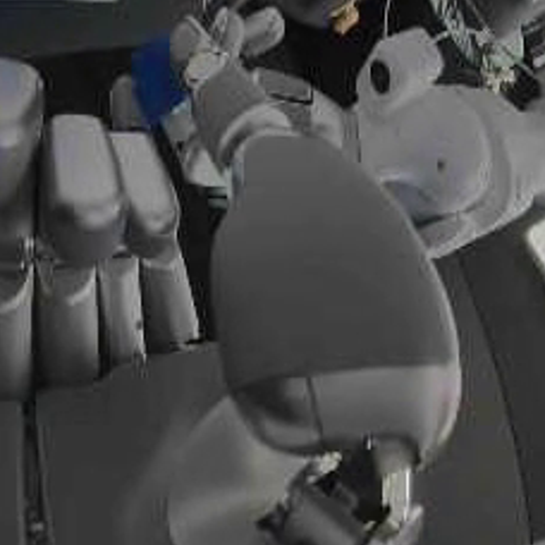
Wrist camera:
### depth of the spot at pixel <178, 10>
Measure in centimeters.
Approx. 42.2 centimeters

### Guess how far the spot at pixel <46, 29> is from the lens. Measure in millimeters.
Approx. 232 millimeters

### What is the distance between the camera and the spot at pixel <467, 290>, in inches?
Approx. 99.6 inches

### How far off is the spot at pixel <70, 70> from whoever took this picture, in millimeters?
Approx. 645 millimeters

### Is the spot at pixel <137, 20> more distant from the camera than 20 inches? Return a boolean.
False

